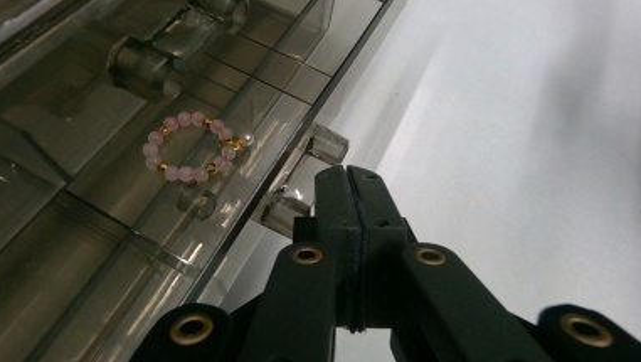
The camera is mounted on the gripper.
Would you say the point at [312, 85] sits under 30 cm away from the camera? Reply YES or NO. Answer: YES.
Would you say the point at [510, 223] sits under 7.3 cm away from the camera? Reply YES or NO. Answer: NO.
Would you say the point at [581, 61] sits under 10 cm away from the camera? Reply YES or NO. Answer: NO.
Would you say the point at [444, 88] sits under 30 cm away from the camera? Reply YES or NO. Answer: YES.
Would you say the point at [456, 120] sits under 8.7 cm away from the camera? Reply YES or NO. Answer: NO.
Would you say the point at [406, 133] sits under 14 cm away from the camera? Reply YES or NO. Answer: NO.
